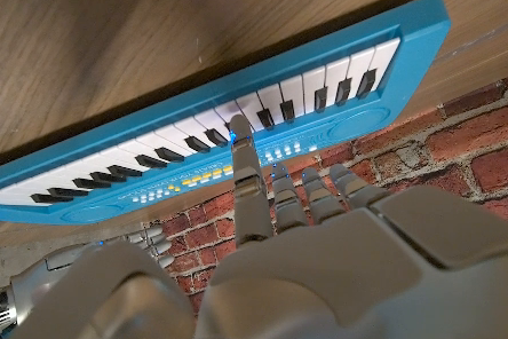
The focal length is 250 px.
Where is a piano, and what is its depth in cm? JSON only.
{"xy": [325, 93], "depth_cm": 20.3}
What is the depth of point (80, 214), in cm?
30.9
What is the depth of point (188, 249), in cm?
99.4
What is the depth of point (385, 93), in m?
0.219
